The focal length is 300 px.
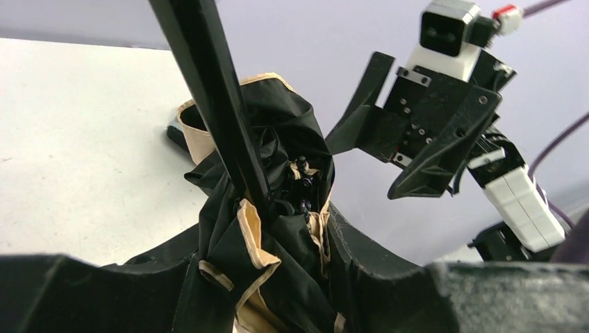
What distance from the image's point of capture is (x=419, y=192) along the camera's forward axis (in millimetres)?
263

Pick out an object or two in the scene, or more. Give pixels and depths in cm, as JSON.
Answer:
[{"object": "shaft", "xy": [215, 103], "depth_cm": 6.7}]

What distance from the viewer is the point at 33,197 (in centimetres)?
37.2

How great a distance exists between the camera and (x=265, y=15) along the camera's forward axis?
0.790 m

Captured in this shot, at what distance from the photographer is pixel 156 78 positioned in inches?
27.96

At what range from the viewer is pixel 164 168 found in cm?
56.5

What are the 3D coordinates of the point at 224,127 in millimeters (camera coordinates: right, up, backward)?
(-17, 10, -73)

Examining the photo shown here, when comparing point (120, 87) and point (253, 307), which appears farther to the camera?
point (120, 87)

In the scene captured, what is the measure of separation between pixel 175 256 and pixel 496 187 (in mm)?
426

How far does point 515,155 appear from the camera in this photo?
14.03 inches

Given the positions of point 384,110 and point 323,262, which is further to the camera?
point 384,110

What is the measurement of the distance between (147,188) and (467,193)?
761 millimetres

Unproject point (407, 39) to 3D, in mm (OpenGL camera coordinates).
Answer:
(276, 316, -718)

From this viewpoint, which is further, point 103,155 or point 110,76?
point 110,76

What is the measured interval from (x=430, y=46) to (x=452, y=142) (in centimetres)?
10.3

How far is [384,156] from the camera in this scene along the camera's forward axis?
0.312 meters

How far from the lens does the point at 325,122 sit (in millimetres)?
835

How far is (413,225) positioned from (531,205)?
463mm
